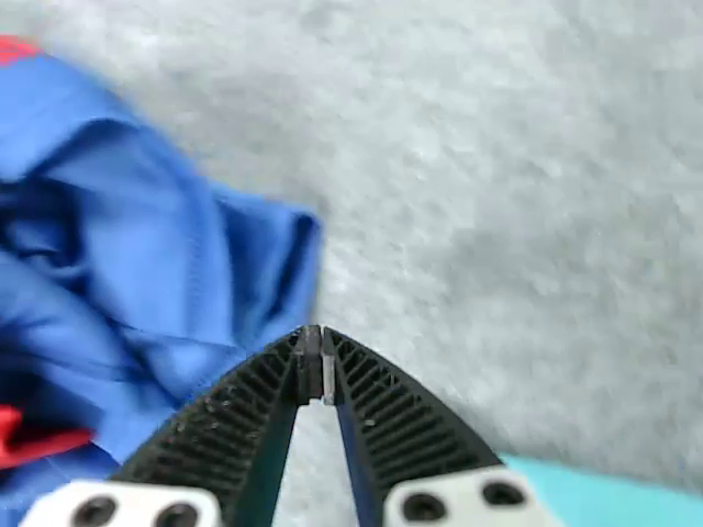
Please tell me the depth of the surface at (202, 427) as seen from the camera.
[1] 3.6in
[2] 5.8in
[1]
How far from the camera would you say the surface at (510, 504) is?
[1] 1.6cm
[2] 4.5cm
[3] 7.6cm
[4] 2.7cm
[3]
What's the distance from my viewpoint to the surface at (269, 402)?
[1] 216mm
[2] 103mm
[2]
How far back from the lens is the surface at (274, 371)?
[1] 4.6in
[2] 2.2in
[1]
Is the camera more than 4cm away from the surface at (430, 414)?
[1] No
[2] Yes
[2]
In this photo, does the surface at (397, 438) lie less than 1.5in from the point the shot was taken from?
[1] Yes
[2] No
[2]
